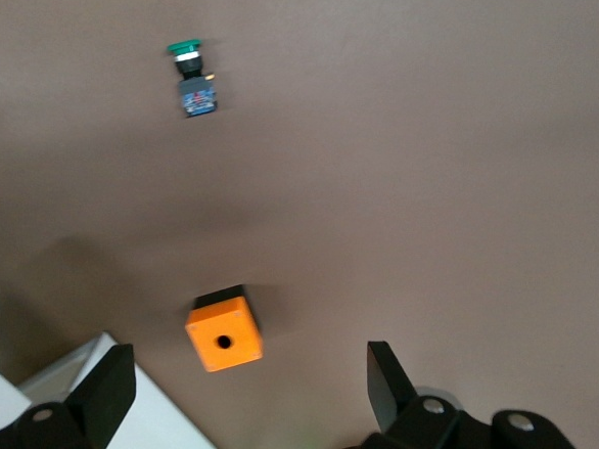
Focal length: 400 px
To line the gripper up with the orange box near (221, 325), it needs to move 5.6 centimeters left.
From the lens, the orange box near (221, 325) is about 49.1 centimeters away.
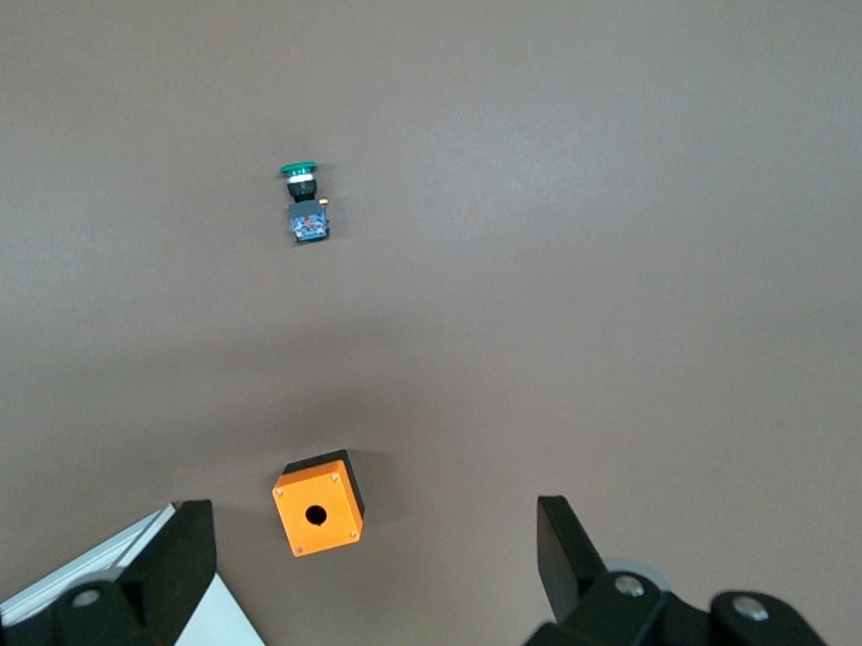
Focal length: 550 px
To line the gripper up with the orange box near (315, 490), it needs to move 8.3 centimeters left.
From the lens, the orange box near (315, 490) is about 55.7 centimeters away.
